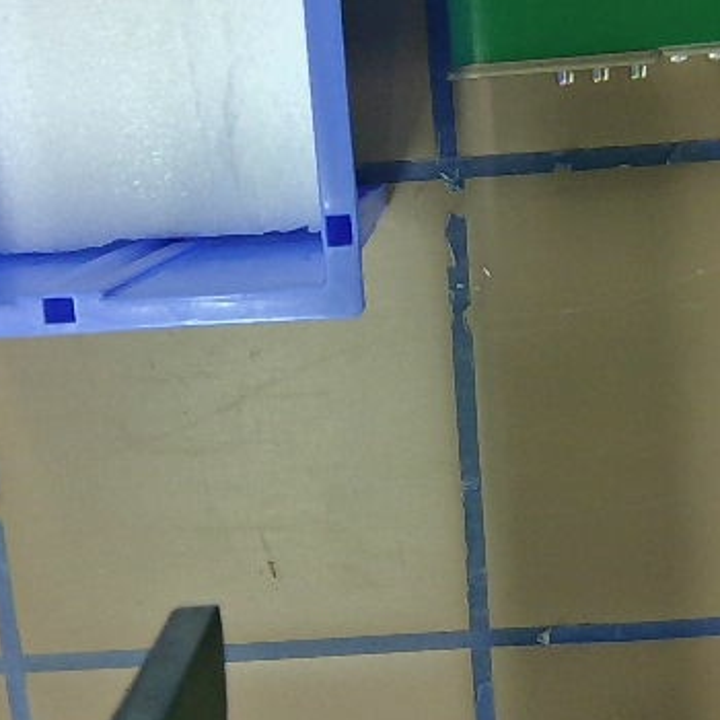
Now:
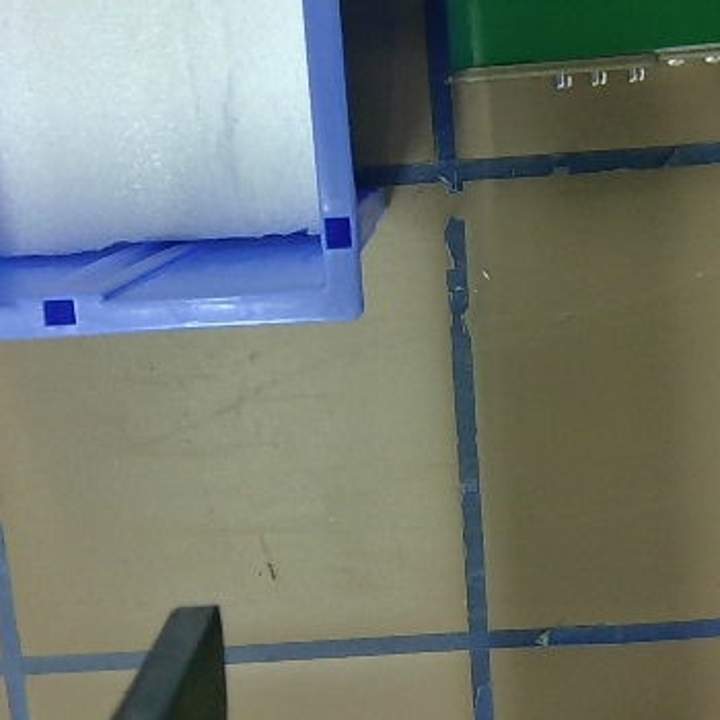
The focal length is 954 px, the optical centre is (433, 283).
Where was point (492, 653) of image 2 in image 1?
[493, 651]
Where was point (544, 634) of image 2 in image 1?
[545, 632]
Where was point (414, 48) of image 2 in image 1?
[415, 44]
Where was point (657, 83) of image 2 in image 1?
[659, 80]
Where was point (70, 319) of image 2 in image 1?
[70, 317]
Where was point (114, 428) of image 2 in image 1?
[114, 426]
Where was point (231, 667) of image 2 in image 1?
[232, 665]
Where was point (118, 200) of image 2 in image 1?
[118, 197]
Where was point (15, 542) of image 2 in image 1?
[15, 540]
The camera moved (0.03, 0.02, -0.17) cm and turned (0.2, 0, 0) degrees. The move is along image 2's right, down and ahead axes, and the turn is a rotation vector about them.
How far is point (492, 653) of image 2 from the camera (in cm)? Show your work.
Match in image 1: (493, 651)
Lens distortion: small
With the camera's turn undone = (493, 651) rotated by (-0.2, 0, 0) degrees = (493, 655)
Parallax in y = 655 - 653 = 2 px, too small to triangulate
Depth ~ 49.1 cm
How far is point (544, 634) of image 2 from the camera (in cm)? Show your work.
Match in image 1: (545, 632)
Lens distortion: small
With the camera's turn undone = (545, 632) rotated by (-0.2, 0, 0) degrees = (545, 636)
Parallax in y = 636 - 634 = 2 px, too small to triangulate
Depth ~ 48.9 cm
